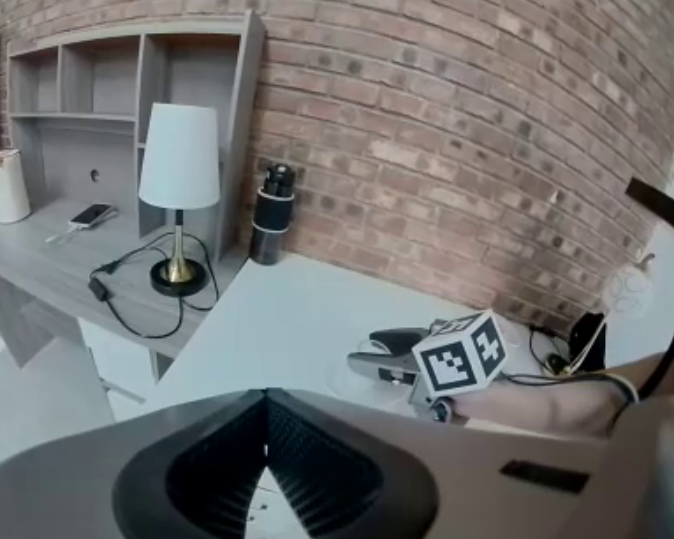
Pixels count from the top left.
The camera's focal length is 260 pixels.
### Please report the distance between the lens and pixel column 410, row 157. Reply in plain English.
The estimated depth of pixel column 410, row 157 from the camera is 25.9 inches.

### Order pixel column 182, row 94 and pixel column 157, row 319 by distance to the camera: which is closest? Reply in plain English.
Between pixel column 182, row 94 and pixel column 157, row 319, the one that comes first in depth is pixel column 157, row 319.

### Which is closer to the camera if you compare pixel column 344, row 214 and pixel column 280, row 437? Reply in plain English.
Looking at pixel column 344, row 214 and pixel column 280, row 437, the camera sits closer to pixel column 280, row 437.

### Distance, pixel column 410, row 157 to pixel column 182, row 94? Reply in plain English.
The Euclidean distance from pixel column 410, row 157 to pixel column 182, row 94 measures 24.7 inches.

### How much distance separates the camera from pixel column 428, row 155? Reply in plain English.
The estimated depth of pixel column 428, row 155 from the camera is 25.7 inches.

